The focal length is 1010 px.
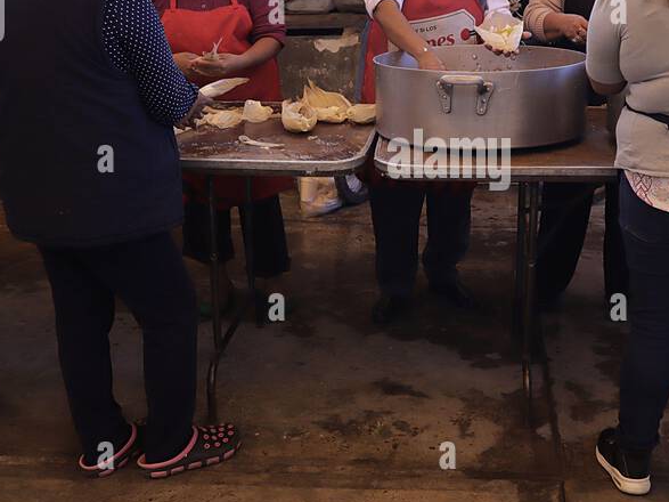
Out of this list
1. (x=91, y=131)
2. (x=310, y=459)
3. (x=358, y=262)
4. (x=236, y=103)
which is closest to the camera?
(x=91, y=131)

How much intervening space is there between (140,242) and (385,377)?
1.30 metres

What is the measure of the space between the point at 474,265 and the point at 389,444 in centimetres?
175

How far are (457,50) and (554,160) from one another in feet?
2.81

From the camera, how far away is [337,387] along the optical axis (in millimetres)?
3898

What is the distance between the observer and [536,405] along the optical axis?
3.68 metres

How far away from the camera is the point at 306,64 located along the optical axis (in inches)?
263

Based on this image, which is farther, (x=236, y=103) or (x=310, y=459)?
(x=236, y=103)

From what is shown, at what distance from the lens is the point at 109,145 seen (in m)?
2.89

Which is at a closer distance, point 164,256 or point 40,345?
point 164,256

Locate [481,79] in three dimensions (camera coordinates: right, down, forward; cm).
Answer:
(45, -52, 305)

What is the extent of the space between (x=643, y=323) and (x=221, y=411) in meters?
1.64

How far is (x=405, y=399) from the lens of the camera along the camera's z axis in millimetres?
3783

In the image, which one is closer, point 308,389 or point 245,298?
point 308,389

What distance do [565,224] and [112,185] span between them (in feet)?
6.99

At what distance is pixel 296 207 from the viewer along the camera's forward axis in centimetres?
620

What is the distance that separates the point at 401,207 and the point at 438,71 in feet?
3.63

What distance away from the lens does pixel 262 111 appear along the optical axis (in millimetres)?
3827

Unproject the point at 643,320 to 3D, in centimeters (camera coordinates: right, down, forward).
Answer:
(88, 20, 283)

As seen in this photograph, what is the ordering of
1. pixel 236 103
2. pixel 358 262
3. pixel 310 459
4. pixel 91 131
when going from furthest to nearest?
pixel 358 262
pixel 236 103
pixel 310 459
pixel 91 131

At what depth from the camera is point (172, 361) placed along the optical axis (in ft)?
10.5

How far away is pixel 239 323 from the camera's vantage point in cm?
439

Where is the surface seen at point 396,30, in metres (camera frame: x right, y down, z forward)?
(0.23, -0.82, 3.72)
